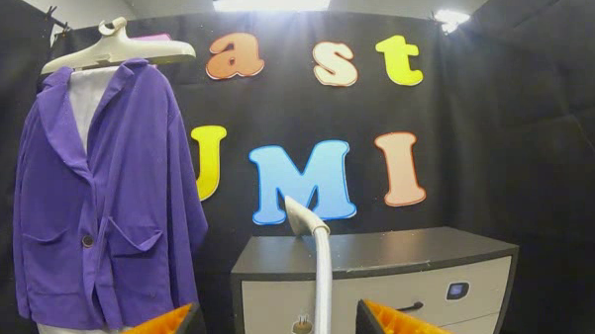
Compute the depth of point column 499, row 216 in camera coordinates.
94.0 centimetres
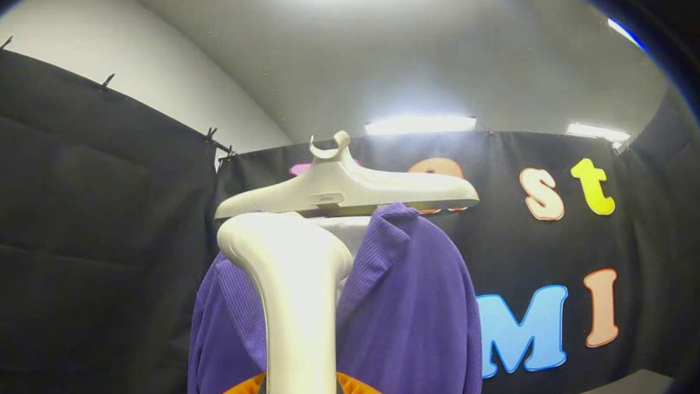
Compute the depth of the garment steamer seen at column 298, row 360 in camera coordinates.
9.9 centimetres
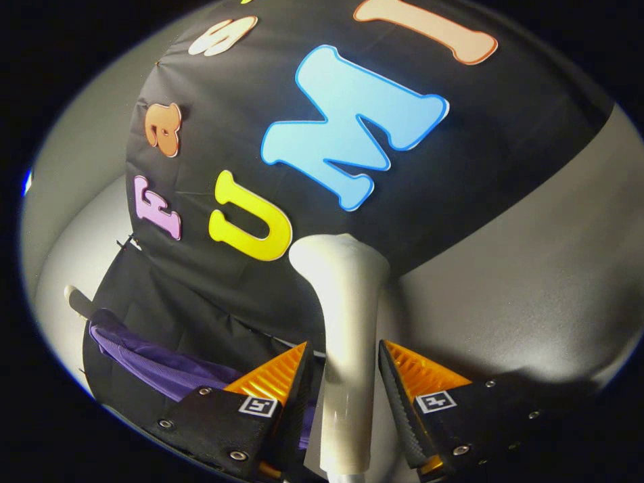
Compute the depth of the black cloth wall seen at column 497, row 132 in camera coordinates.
27.8 centimetres
